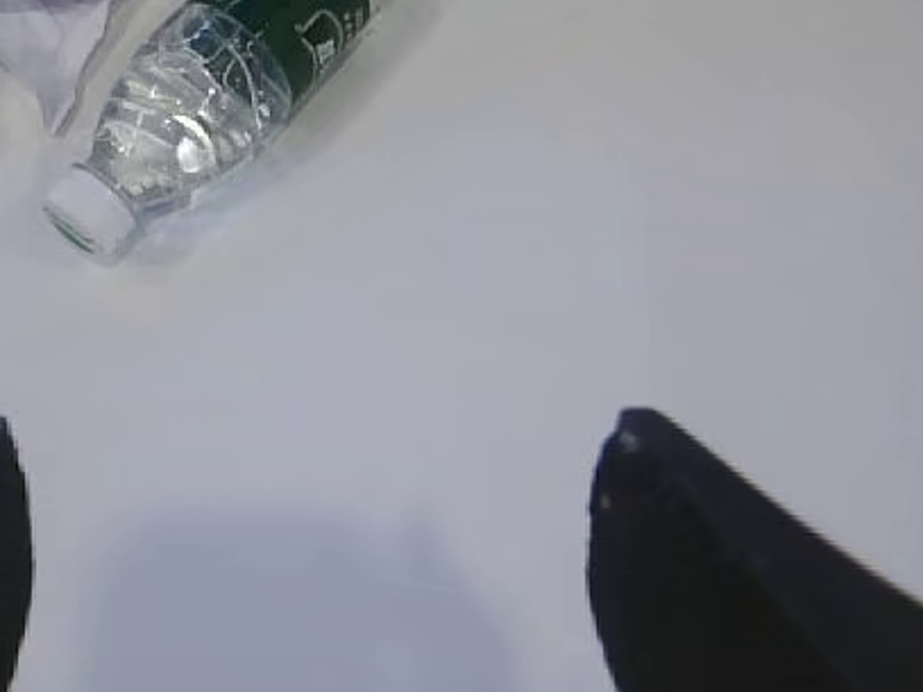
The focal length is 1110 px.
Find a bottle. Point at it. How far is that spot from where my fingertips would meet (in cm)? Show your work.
Where the fingertips would meet: pixel (301, 446), depth ≈ 12.1 cm
Bottle: pixel (225, 73), depth ≈ 41.3 cm
Ahead = object depth - fingertip depth = 41.3 - 12.1 = 29.2 cm
Right of the fingertips ≈ -3.1 cm
Down from the fingertips ≈ -7.7 cm
Straight-line distance = √(ahead² + right² + down²) = √(29.2² + (-3.1)² + (-7.7)²) = 30.4 cm
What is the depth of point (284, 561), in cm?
35.6
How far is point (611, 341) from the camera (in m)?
0.39
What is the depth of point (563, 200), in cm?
42.1
